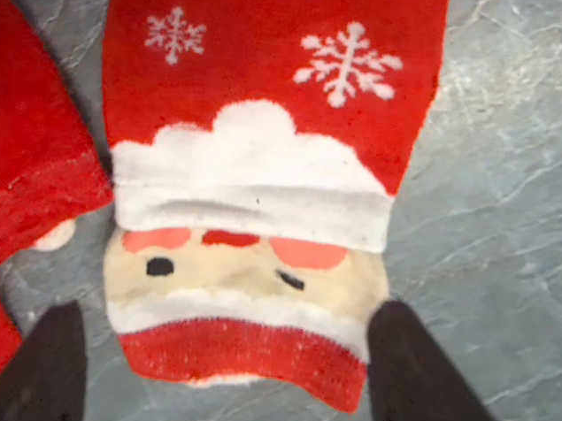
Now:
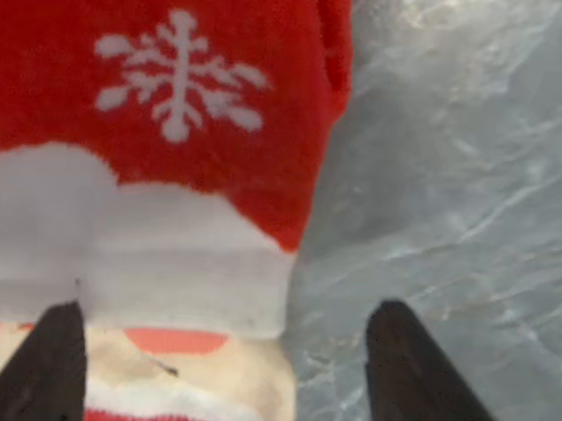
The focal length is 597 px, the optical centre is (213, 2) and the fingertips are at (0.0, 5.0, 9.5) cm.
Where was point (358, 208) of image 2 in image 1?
[434, 175]
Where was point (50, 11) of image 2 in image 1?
[282, 18]
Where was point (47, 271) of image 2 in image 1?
[234, 195]
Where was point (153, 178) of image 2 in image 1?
[317, 131]
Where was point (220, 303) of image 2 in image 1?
[345, 225]
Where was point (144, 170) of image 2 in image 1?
[312, 125]
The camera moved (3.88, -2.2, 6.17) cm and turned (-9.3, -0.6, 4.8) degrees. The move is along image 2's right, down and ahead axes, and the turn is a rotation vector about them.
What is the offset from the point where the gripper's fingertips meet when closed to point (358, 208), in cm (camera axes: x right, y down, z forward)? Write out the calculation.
Match in image 1: (434, 175)
Lens distortion: small
Corrected for the turn = (434, 175) rotated by (9.3, 0.6, -4.8) degrees = (444, 56)
Disparity in y = 56 - 208 = -152 px
Pixels from centre = 56 - 2 = 54 px
Depth = (focal length × move down - pixels from centre × move ahead) / disparity = (597 × (-2.2) - 54 × 6.17) / (-152) = (-1313.4 - 333.18) / (-152) = -1646.58 / (-152) = 10.8 cm
Right of the camera ≈ 2.6 cm
Down from the camera ≈ 3.5 cm
Offset = (right, down, depth) - fingertips = (2.6, 3.5, 10.8) - (0.0, 5.0, 9.5) = (2.6, -1.5, 1.3) cm
Between the fingers? no
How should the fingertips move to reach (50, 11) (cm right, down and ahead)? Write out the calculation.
Match in image 1: (282, 18)
Lens distortion: small
Corrected for the turn = (282, 18) rotated by (9.3, 0.6, -4.8) degrees = (286, -86)
Disparity in x = 286 - 50 = 236 px
Pixels from centre = 286 - 213 = 73 px
Depth = (focal length × move right - pixels from centre × move ahead) / disparity = (597 × 3.88 - 73 × 6.17) / 236 = (2316.36 - 450.41) / 236 = 1865.95 / 236 = 7.9 cm
Right of the camera = (x - centre x) × depth / focal length = (50 - 213) × 7.9 / 597 = -2.2 cm
Down from the camera = (y - centre y) × depth / focal length = (11 - 2) × 7.9 / 597 = 0.1 cm
Offset = (right, down, depth) - fingertips = (-2.2, 0.1, 7.9) - (0.0, 5.0, 9.5) = (-2.2, -4.9, -1.6) cm
Between the fingers? no
